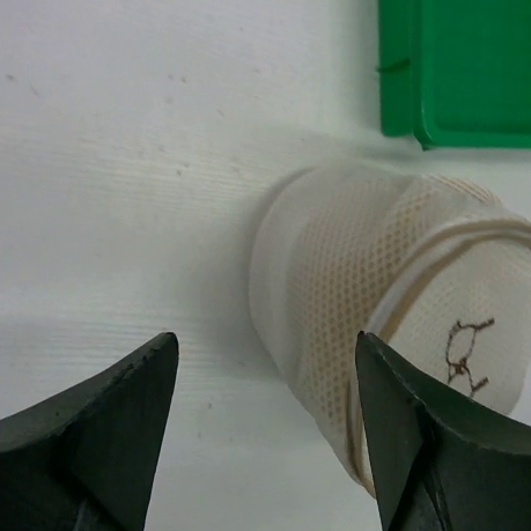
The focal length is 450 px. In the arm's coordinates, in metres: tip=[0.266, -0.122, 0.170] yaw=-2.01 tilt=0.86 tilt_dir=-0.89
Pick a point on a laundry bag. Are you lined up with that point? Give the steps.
Laundry bag: pixel (407, 257)
Spot straight below the gripper: (168, 283)
Offset right in the image: about 0.081 m
Offset up in the image: about 0.023 m
Image right, in the arm's axes = (cos(yaw), sin(yaw)) = (cos(-2.01), sin(-2.01)) = (-0.425, -0.905)
Image up, in the arm's axes = (-sin(yaw), cos(yaw)) = (0.905, -0.425)
Move = offset right * image right + offset up * image up = 0.081 * (-0.425, -0.905) + 0.023 * (0.905, -0.425) = (-0.014, -0.083) m
Target = tip + move = (0.266, -0.122) + (-0.014, -0.083) = (0.252, -0.205) m
Distance to move = sqrt((-0.014)^2 + (-0.083)^2) = 0.084 m
Lined up (within 0.02 m)? 0.084 >= 0.02, so no
